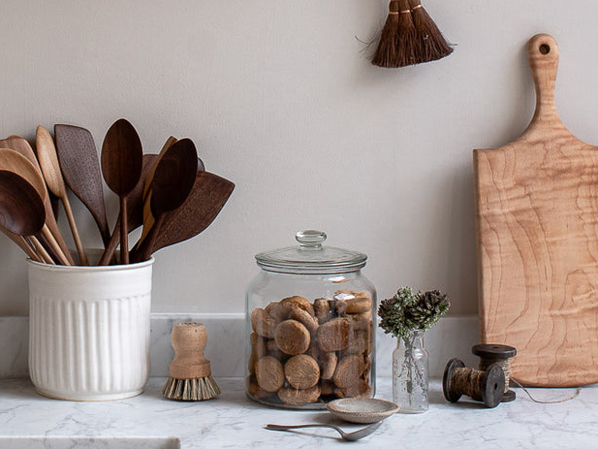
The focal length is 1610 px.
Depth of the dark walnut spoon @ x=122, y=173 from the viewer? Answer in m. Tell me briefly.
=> From the viewpoint of this photo, the dark walnut spoon @ x=122, y=173 is 1.69m away.
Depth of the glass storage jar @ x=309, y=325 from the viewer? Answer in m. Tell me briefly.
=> From the viewpoint of this photo, the glass storage jar @ x=309, y=325 is 1.61m away.
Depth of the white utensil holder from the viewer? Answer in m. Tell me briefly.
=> From the viewpoint of this photo, the white utensil holder is 1.64m away.
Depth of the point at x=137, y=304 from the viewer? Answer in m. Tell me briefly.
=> From the viewpoint of this photo, the point at x=137, y=304 is 1.65m away.
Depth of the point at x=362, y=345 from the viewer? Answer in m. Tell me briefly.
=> From the viewpoint of this photo, the point at x=362, y=345 is 1.63m away.
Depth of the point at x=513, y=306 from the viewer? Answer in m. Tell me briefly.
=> From the viewpoint of this photo, the point at x=513, y=306 is 1.72m away.
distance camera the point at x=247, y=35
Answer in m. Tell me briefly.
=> In camera coordinates, the point at x=247, y=35 has a depth of 1.75m.
